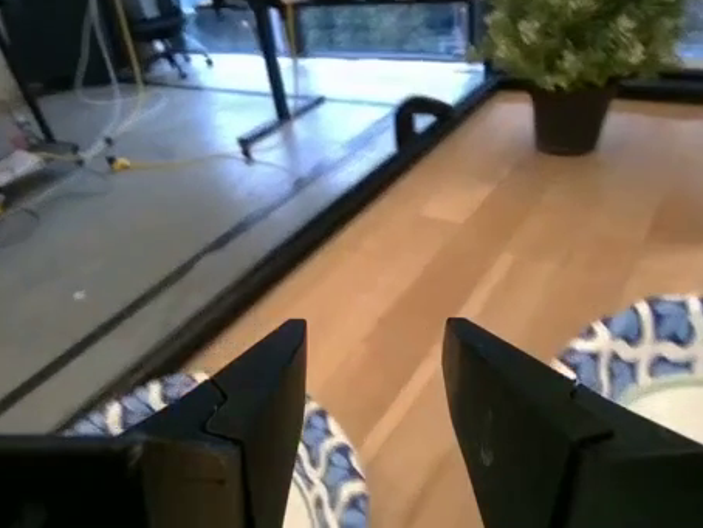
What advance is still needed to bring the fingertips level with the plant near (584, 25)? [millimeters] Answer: 383
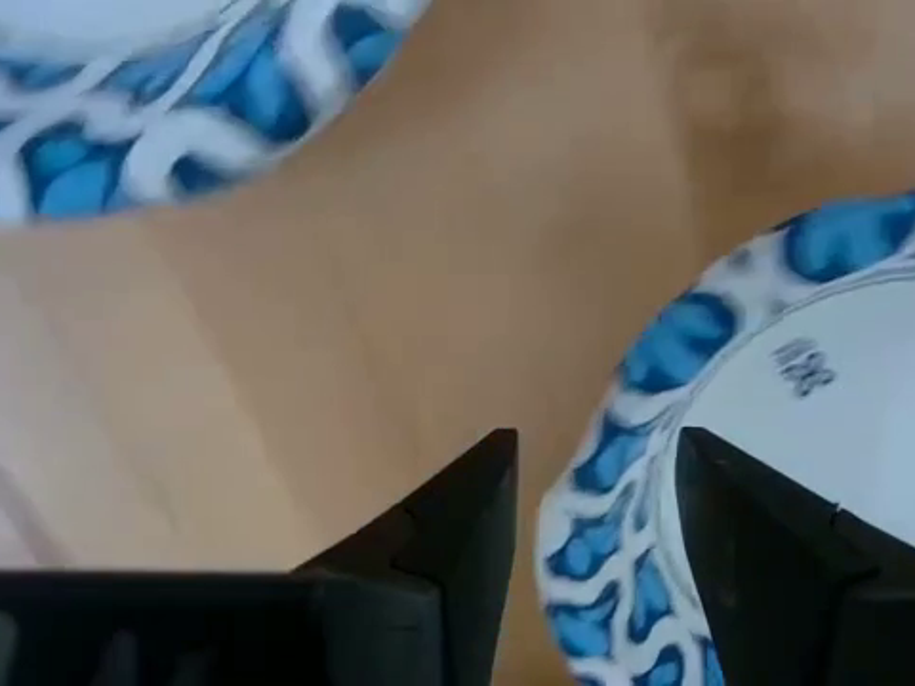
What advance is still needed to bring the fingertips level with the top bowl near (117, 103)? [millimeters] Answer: 20
